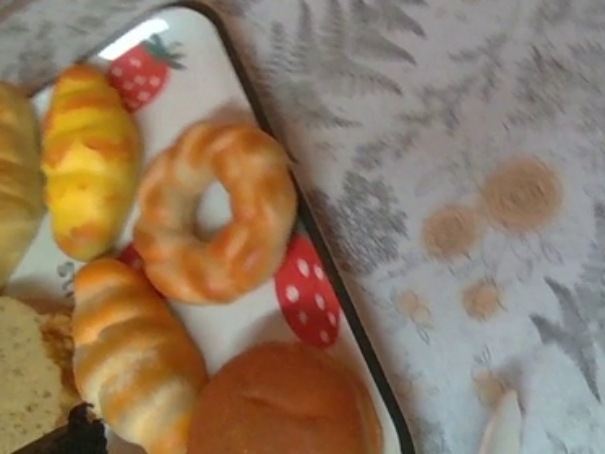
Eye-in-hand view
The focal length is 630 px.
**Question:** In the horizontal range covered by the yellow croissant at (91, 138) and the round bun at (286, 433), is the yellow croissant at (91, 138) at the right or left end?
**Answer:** left

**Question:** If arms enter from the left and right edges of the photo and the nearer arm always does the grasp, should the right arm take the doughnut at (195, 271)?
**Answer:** no

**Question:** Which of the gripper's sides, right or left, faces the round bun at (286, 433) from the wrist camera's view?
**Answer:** left

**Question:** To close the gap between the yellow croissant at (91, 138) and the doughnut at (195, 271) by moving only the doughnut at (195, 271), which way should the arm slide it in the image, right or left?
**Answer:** left

